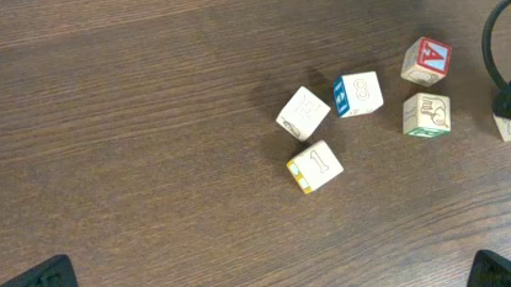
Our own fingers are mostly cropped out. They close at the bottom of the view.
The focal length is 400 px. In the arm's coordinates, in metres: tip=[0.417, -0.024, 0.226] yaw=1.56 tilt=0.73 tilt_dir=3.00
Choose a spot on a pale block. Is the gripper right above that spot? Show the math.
Pale block: pixel (305, 110)
Spot straight below the gripper: (238, 251)
Gap right in the picture ≈ 0.050 m
Gap up in the picture ≈ 0.112 m
Picture right, in the arm's axes = (cos(yaw), sin(yaw)) = (cos(1.56), sin(1.56)) = (0.011, 1.000)
Picture up, in the arm's axes = (-sin(yaw), cos(yaw)) = (-1.000, 0.011)
Move = gap right × picture right + gap up × picture up = 0.050 × (0.011, 1.000) + 0.112 × (-1.000, 0.011) = (-0.111, 0.051) m
New position = tip + move = (0.417, -0.024) + (-0.111, 0.051) = (0.306, 0.027) m
Distance to move = √((-0.111)² + 0.051²) = 0.122 m
Lined up (within 0.02 m)? 0.122 ≥ 0.02, so no
